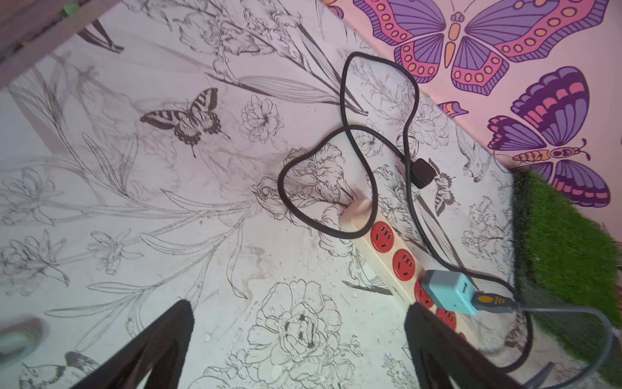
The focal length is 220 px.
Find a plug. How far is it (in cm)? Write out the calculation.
Location: (448, 287)
Edge pixels: (447, 310), (453, 271)
Apparent span = √((453 − 447)² + (310 − 271)²) = 39 px
Real span ≈ 4.8 cm
Depth = focal length × real span ÷ apparent span = 220 × 4.8 ÷ 39 = 27.1 cm
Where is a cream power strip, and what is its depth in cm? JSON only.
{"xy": [394, 264], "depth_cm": 27.7}
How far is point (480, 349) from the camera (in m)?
0.339
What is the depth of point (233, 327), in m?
0.222
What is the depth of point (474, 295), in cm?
24.5
